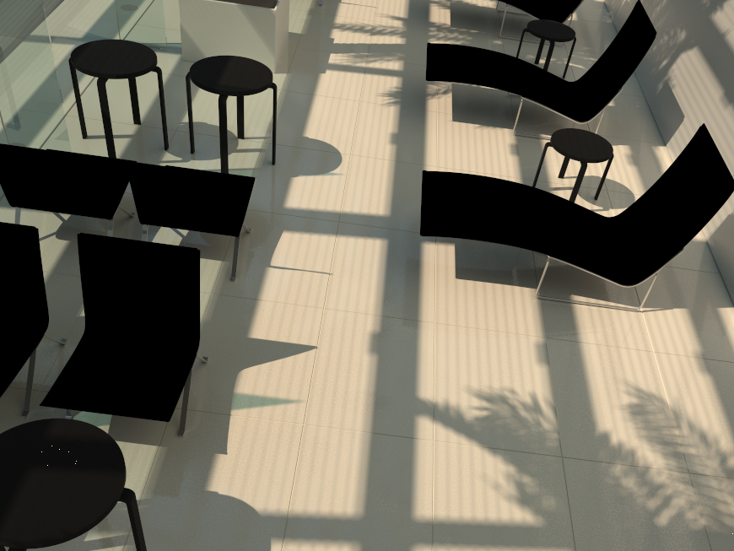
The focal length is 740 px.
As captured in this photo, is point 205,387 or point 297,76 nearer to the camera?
point 205,387

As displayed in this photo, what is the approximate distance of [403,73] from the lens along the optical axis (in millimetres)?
8790

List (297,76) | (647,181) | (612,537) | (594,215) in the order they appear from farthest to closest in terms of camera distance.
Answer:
(297,76) > (647,181) > (594,215) > (612,537)

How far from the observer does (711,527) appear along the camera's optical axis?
166 inches

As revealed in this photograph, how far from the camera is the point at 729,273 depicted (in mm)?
6216

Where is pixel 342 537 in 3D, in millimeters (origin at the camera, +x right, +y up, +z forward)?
(-138, -1434, 3878)

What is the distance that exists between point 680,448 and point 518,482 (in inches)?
47.0

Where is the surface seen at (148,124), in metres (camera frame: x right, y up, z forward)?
(-2.05, 1.39, 7.23)

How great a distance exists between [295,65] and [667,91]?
4101 millimetres

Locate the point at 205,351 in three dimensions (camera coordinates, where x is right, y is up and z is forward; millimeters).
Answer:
(-1084, -507, 4918)

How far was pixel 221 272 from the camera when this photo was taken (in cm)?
560

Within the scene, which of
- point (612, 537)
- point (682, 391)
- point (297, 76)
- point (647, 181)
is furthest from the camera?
point (297, 76)

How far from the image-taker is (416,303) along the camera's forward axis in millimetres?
5574

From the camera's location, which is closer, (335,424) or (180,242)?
(335,424)

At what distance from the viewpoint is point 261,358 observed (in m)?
4.93

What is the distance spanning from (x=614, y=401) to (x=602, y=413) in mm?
170

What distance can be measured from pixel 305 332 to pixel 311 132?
2897 millimetres

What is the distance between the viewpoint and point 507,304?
18.7ft

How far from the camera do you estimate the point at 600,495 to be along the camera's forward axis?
4.31 m

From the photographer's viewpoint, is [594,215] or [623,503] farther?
[594,215]

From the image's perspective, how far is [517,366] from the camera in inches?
202

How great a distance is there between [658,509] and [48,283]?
4358mm

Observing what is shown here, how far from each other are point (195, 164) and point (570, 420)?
3.98 metres
